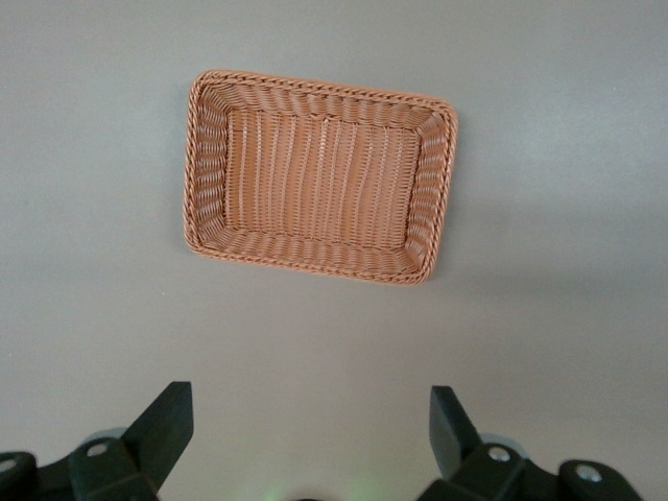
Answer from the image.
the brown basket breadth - 23.8 cm
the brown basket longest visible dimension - 33.7 cm
